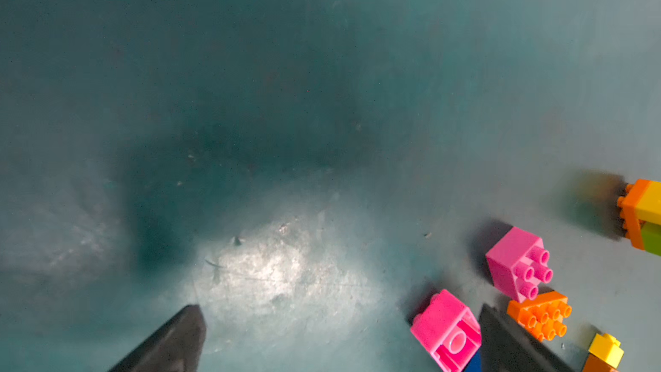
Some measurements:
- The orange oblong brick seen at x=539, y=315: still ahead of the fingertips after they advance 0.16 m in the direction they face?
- no
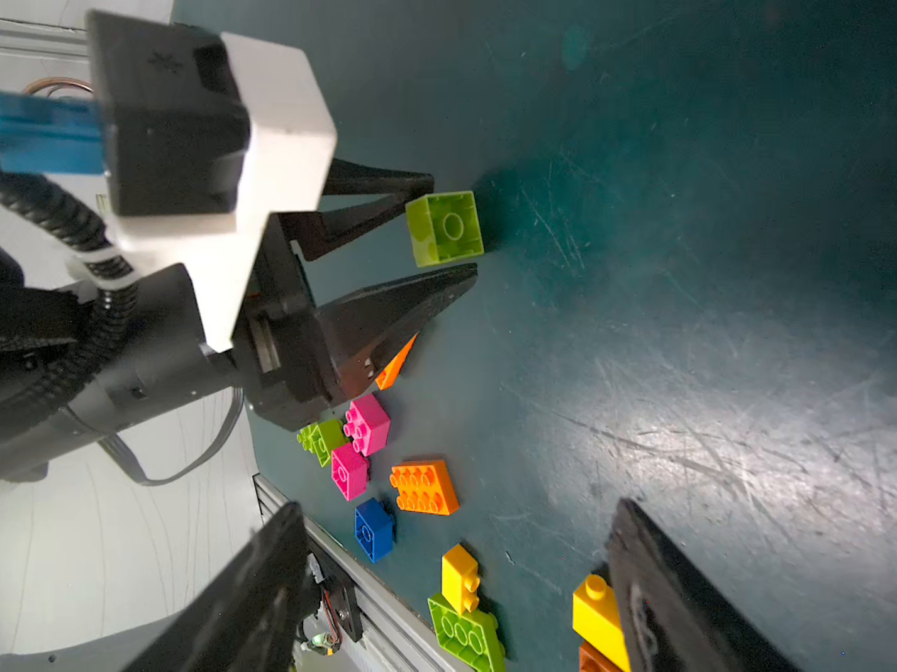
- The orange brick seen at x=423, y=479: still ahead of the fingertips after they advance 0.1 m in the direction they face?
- yes
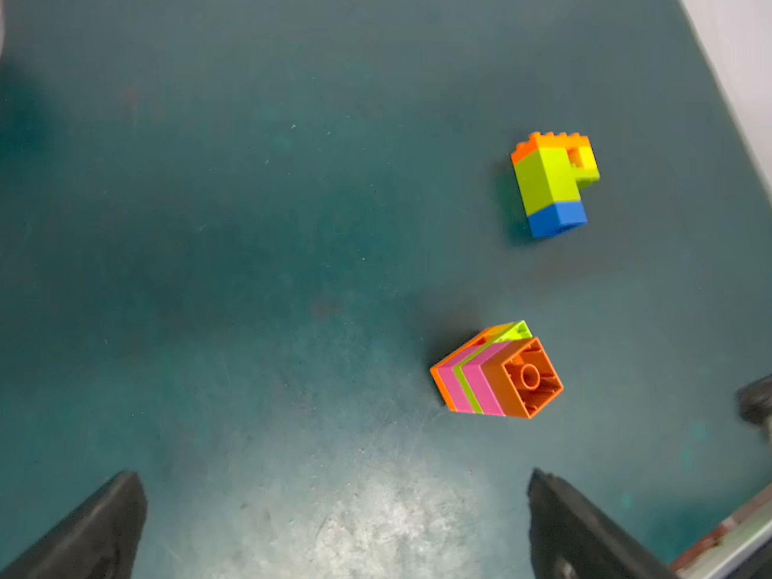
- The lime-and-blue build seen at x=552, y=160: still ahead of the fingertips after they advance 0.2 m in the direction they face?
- yes
